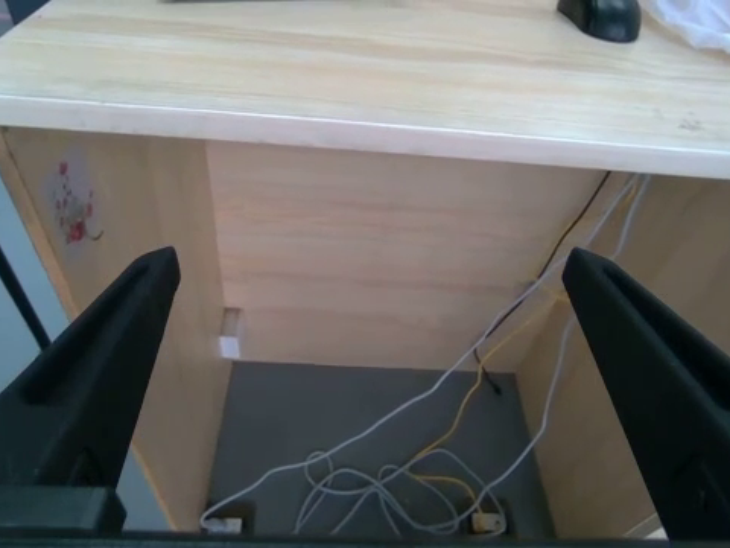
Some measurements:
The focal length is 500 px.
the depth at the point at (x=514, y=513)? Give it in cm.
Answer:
112.4
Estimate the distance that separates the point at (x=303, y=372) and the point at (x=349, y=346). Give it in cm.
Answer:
13.7
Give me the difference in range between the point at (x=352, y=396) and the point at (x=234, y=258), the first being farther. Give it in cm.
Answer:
21.8
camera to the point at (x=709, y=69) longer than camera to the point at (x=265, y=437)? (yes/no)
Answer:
No
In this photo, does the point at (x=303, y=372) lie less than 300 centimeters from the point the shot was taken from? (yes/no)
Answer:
Yes
